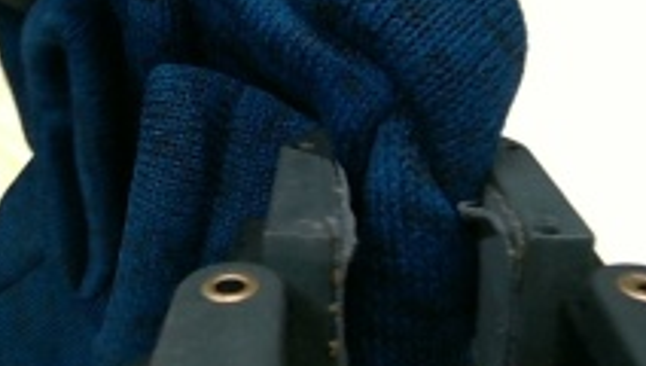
<question>Distance from camera: which is greater, the spot at pixel (592, 50) or the spot at pixel (227, 4)?</question>
<answer>the spot at pixel (592, 50)</answer>
<question>Find the distance between the knit seen at (306, 7) and the camera. I need it in cm. A rough figure will do.</question>
<answer>9 cm</answer>
<question>what is distance of the spot at pixel (44, 349) to the camera
I need it in cm. A rough figure will do.</question>
<answer>22 cm</answer>
